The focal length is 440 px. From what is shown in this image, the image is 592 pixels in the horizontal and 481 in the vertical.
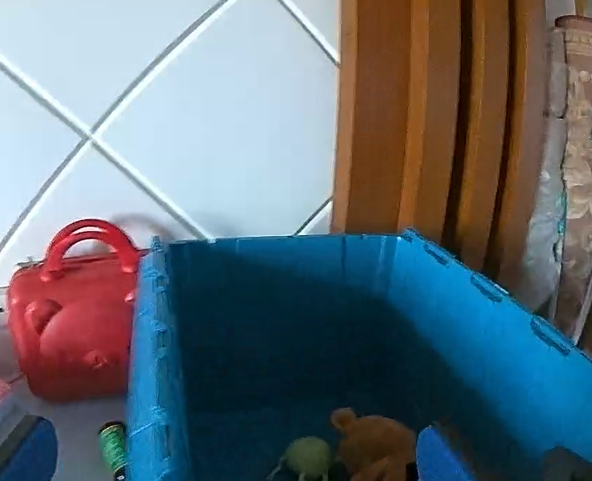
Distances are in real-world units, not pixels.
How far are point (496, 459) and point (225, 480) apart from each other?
0.358 metres

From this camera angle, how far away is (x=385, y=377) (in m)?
0.695

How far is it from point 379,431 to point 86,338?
0.449 metres

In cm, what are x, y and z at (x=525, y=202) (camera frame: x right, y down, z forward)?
(52.9, -9.9, 90.6)

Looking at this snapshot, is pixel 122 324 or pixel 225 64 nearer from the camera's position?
pixel 122 324

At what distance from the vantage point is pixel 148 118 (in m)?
0.691

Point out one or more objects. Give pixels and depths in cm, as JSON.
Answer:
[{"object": "blue plastic bin", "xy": [156, 453], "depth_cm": 21.4}, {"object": "red toy handbag", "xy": [71, 326], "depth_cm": 58.3}, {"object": "green bottle", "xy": [112, 453], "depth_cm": 50.6}]

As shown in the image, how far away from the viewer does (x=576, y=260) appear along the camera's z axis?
38.98 inches

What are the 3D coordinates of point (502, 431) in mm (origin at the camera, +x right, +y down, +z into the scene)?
(247, 209, 430)

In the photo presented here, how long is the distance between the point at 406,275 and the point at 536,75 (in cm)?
58.2

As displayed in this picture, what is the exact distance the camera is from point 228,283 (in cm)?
62.4

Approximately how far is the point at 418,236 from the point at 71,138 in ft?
1.907

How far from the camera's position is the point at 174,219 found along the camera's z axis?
2.506 feet

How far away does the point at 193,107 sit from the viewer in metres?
0.716

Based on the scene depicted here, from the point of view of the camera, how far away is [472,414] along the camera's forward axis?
19.08 inches

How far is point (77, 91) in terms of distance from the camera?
0.630m

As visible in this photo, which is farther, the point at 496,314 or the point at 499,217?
the point at 499,217

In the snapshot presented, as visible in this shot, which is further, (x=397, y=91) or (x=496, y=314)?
(x=397, y=91)
